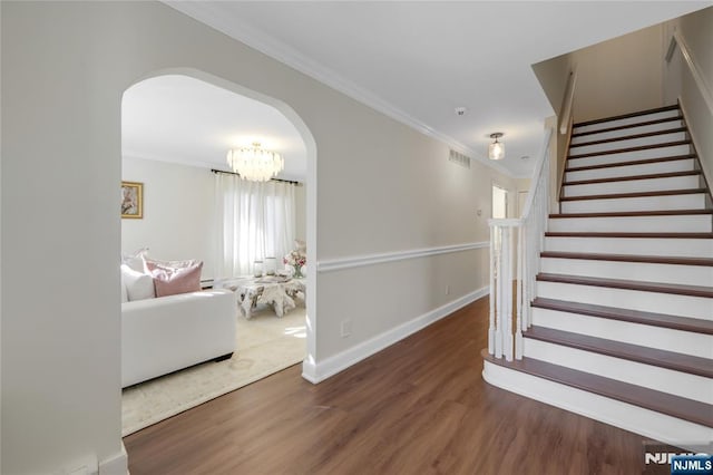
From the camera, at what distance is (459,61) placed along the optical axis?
2.29 meters

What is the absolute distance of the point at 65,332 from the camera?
51.4 inches

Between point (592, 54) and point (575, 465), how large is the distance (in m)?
6.04

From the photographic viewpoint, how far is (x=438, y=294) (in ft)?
13.1

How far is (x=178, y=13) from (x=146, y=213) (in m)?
4.45

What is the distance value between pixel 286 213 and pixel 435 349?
4955mm

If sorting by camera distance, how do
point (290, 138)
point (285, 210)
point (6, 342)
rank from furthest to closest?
1. point (285, 210)
2. point (290, 138)
3. point (6, 342)

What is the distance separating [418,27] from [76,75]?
176cm

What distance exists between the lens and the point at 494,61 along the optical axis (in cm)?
229

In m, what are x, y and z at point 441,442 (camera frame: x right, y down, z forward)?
(0.47, 1.12, 1.72)

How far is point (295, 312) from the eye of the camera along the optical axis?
438 cm

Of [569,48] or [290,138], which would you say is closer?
[569,48]

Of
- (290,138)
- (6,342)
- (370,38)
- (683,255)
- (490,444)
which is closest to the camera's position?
(6,342)

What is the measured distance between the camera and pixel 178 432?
180 cm

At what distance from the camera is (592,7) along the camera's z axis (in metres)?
1.75

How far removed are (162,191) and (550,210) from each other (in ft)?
18.9

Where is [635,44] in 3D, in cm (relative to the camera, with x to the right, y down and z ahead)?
(423, -293, 476)

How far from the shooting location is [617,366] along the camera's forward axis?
2.01m

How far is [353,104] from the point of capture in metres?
2.72

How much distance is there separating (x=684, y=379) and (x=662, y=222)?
1441 millimetres

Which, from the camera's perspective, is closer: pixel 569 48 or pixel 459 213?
pixel 569 48

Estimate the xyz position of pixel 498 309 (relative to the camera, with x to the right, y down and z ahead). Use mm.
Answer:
(1088, 551, 2404)

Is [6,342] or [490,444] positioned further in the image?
[490,444]
